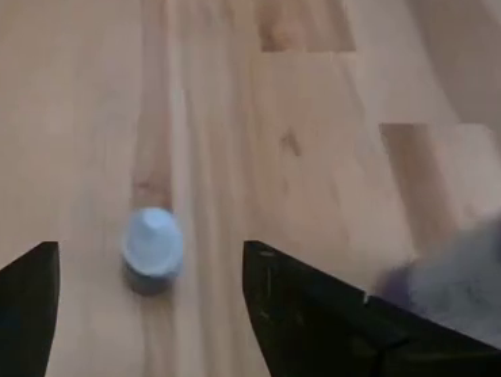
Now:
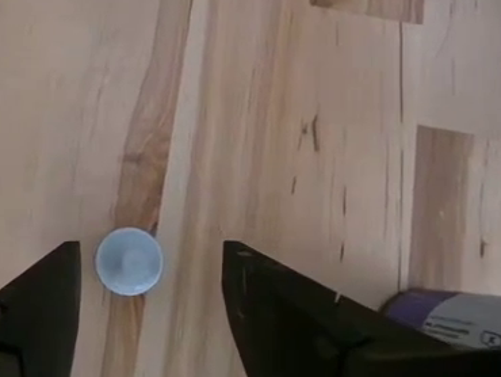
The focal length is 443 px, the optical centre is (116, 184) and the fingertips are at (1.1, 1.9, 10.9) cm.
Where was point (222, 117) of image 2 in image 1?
[211, 143]
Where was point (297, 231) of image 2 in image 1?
[299, 223]
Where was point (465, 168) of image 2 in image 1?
[430, 151]
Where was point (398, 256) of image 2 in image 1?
[398, 232]
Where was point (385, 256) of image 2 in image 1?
[385, 234]
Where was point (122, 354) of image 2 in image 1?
[162, 358]
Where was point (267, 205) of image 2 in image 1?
[267, 206]
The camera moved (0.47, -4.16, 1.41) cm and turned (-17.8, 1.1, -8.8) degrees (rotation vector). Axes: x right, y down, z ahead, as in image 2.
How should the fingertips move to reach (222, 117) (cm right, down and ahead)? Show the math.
Match in image 1: (211, 143)
Lens distortion: small
Without the rotation = (211, 143) rotated by (17.8, -1.1, 8.8) degrees = (226, 12)
Shift in y = 12 - 117 = -105 px
Pixels from centre = 12 - 184 = -172 px
Depth = (focal length × move down - pixels from centre × move ahead) / shift = (443 × (-4.16) - (-172) × 1.41) / (-105) = (-1842.88 - (-242.52)) / (-105) = -1600.36 / (-105) = 15.2 cm
Right of the camera = (x - centre x) × depth / focal length = (222 - 116) × 15.2 / 443 = 3.6 cm
Down from the camera = (y - centre y) × depth / focal length = (117 - 184) × 15.2 / 443 = -2.3 cm
Offset = (right, down, depth) - fingertips = (3.6, -2.3, 15.2) - (1.1, 1.9, 10.9) = (2.5, -4.2, 4.3) cm
Between the fingers? no
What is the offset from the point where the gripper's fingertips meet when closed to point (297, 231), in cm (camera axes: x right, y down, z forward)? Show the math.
Match in image 1: (299, 223)
Lens distortion: small
Without the rotation = (299, 223) rotated by (17.8, -1.1, 8.8) degrees = (294, 112)
Shift in y = 112 - 231 = -119 px
Pixels from centre = 112 - 184 = -72 px
Depth = (focal length × move down - pixels from centre × move ahead) / shift = (443 × (-4.16) - (-72) × 1.41) / (-119) = (-1842.88 - (-101.52)) / (-119) = -1741.36 / (-119) = 14.6 cm
Right of the camera = (x - centre x) × depth / focal length = (297 - 116) × 14.6 / 443 = 6.0 cm
Down from the camera = (y - centre y) × depth / focal length = (231 - 184) × 14.6 / 443 = 1.5 cm
Offset = (right, down, depth) - fingertips = (6.0, 1.5, 14.6) - (1.1, 1.9, 10.9) = (4.9, -0.4, 3.7) cm
Between the fingers? no
